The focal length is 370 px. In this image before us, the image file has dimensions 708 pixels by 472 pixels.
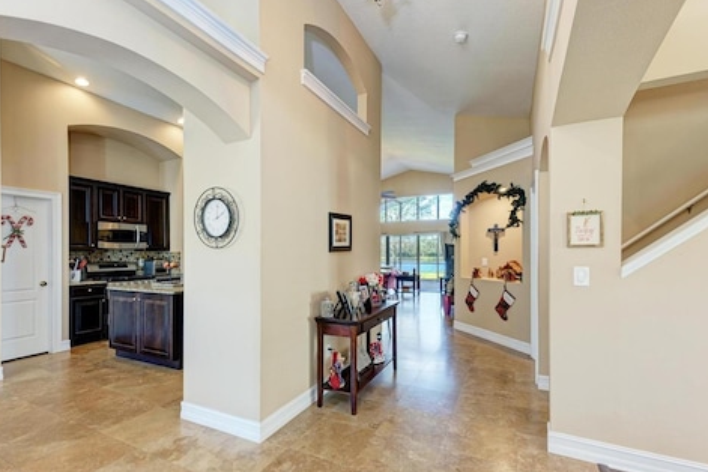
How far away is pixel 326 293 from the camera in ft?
11.7

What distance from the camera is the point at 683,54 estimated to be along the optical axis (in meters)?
2.41

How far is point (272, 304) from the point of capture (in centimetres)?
279

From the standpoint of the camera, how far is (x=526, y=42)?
13.6 feet

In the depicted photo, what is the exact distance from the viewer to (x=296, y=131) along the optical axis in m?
3.13

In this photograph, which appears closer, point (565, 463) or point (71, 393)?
point (565, 463)

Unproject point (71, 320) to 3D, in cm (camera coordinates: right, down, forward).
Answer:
(-395, 119, 497)

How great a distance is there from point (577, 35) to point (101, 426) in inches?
154

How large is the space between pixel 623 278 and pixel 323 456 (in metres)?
2.28

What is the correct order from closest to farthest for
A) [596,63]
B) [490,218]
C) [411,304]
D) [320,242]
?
1. [596,63]
2. [320,242]
3. [490,218]
4. [411,304]

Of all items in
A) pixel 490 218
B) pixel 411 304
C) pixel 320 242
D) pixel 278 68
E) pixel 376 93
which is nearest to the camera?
pixel 278 68

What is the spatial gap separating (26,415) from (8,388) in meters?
0.91

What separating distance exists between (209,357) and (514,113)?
19.0ft

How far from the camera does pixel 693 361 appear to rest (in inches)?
89.3

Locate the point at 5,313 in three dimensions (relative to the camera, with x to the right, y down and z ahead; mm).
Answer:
(-4279, 953, 4336)

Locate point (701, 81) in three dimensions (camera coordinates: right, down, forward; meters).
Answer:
(2.84, -1.25, 3.22)

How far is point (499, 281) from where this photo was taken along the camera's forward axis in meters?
5.60

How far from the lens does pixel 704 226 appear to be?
227 cm

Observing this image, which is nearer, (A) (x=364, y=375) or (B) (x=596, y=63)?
(B) (x=596, y=63)

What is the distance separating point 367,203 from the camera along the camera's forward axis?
452 cm

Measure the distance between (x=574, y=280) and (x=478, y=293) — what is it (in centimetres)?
345

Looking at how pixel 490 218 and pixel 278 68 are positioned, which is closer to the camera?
pixel 278 68

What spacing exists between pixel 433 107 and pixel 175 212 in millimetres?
5152
